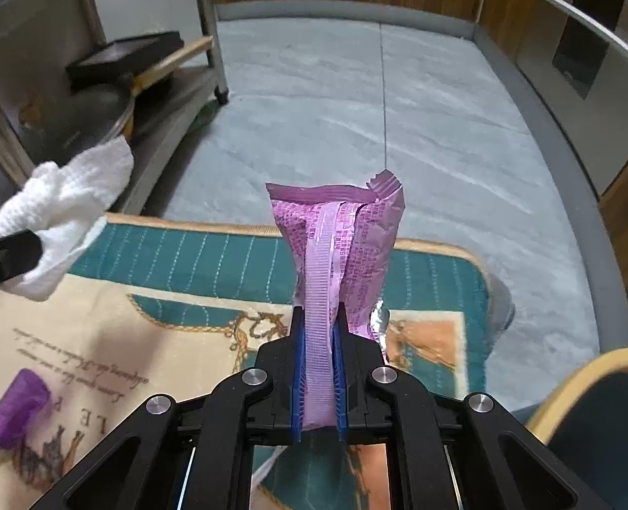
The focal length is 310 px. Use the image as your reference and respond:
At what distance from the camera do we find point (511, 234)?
505 mm

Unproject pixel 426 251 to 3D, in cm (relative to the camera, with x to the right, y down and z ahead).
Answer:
(8.2, -0.2, 22.0)

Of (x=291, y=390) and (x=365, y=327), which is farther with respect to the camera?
(x=365, y=327)

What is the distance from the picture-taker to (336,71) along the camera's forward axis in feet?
2.646

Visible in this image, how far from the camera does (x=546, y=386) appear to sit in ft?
1.184

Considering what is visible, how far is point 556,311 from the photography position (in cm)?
42.2

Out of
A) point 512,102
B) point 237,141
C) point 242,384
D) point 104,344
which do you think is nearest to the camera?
point 242,384

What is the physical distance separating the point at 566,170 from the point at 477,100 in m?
0.357

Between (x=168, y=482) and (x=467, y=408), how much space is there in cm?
7.4

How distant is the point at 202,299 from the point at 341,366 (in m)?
0.145

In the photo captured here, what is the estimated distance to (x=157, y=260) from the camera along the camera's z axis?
0.722 ft

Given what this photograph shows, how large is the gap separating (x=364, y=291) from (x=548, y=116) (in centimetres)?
82.4

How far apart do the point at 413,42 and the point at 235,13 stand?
830 millimetres

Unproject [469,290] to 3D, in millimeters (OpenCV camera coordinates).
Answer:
(110, 26, 203)

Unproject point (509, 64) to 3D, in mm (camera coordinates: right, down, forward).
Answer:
(650, -623, 745)

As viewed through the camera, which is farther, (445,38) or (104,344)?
(445,38)

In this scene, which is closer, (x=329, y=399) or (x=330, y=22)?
(x=329, y=399)

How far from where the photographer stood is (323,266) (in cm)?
10.6

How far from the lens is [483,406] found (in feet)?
0.210

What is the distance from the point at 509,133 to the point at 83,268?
0.915 meters

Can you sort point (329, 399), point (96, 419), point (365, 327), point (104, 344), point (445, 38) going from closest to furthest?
point (329, 399) < point (365, 327) < point (96, 419) < point (104, 344) < point (445, 38)

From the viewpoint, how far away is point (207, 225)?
23.8 centimetres

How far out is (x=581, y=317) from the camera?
41.1 centimetres
